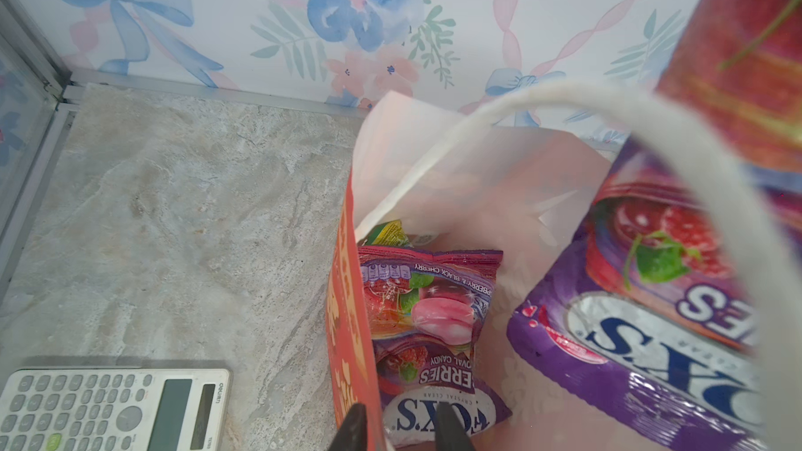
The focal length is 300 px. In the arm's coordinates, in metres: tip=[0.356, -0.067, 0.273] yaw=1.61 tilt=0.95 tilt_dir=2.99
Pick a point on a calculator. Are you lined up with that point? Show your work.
Calculator: at (74, 422)
Spot straight below the gripper: (339, 411)
Gap right in the picture: about -0.223 m
Gap up in the picture: about -0.004 m
Picture right, in the arm's axes = (cos(yaw), sin(yaw)) = (cos(1.61), sin(1.61)) = (-0.039, 0.999)
Picture up, in the arm's axes = (-sin(yaw), cos(yaw)) = (-0.999, -0.039)
Move = gap right * picture right + gap up * picture up = -0.223 * (-0.039, 0.999) + (-0.004) * (-0.999, -0.039) = (0.013, -0.223) m
Goal = tip + move = (0.356, -0.067) + (0.013, -0.223) = (0.369, -0.290) m
Distance to move = sqrt(0.013^2 + (-0.223)^2) = 0.223 m
Lined up (within 0.02 m)? 0.223 >= 0.02, so no
